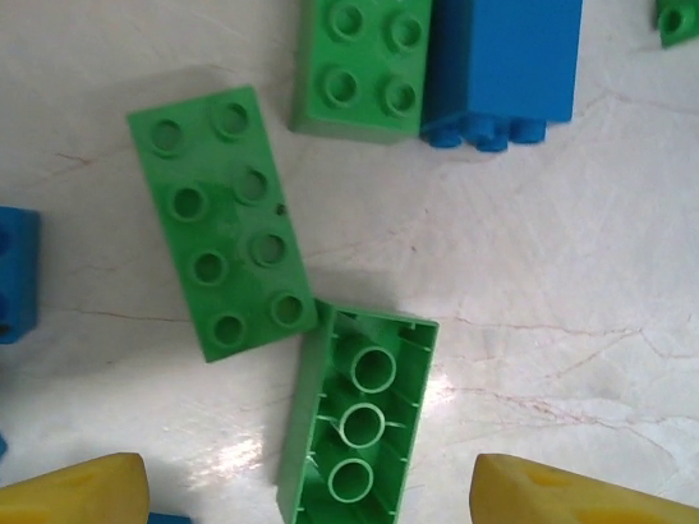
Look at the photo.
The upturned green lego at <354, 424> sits fourteen centimetres from the camera.
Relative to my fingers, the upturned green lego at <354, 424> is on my right.
